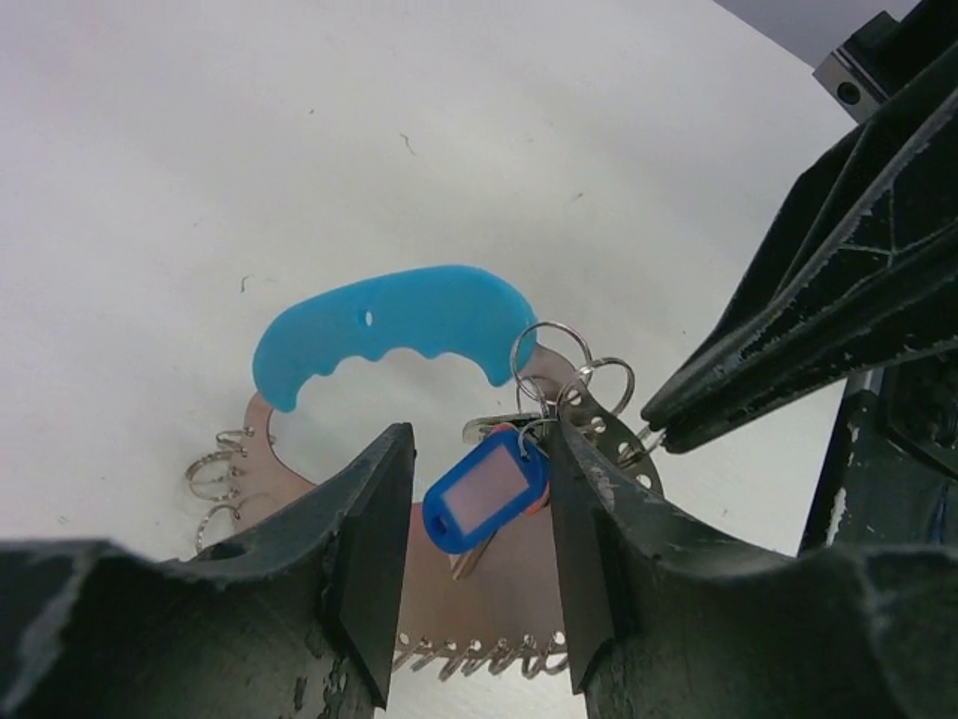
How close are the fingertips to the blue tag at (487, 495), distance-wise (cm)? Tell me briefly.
The distance from the fingertips to the blue tag at (487, 495) is 2.0cm.
